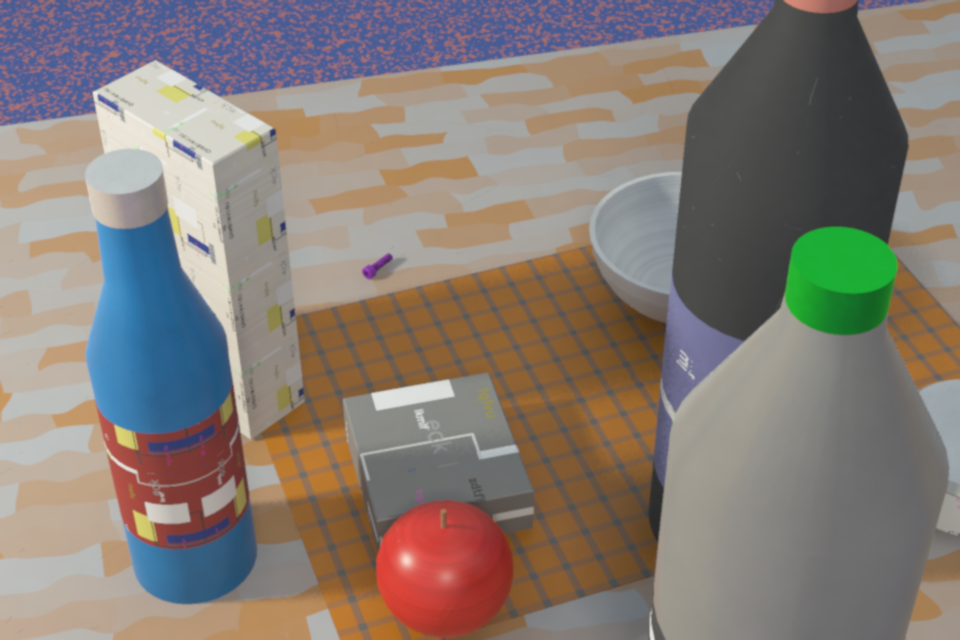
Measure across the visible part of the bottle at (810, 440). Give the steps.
Actual span ≈ 8.5 cm
Edge pixels: (672, 425), (946, 455)
Span in the image = √((946 − 672)² + (455 − 425)²) = 276 px
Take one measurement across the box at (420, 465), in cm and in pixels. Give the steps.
Actual span ≈ 8.0 cm
Edge pixels: (357, 477), (517, 449)
Span in the image = √((517 − 357)² + (477 − 449)²) = 162 px
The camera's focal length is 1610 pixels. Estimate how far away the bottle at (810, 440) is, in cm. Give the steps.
Depth = focal length × actual span ÷ span in the image = 1610 × 8.5 ÷ 276 = 49.6 cm
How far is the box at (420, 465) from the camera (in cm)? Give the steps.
Depth = focal length × actual span ÷ span in the image = 1610 × 8.0 ÷ 162 = 79.5 cm
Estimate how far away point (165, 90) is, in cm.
76.6
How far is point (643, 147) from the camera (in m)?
1.035
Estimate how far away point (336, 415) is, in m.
0.853
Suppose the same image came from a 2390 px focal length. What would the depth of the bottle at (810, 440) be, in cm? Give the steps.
Depth = focal length × actual span ÷ span in the image = 2390 × 8.5 ÷ 276 = 73.6 cm
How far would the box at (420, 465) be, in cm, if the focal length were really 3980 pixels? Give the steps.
Depth = focal length × actual span ÷ span in the image = 3980 × 8.0 ÷ 162 = 196.5 cm
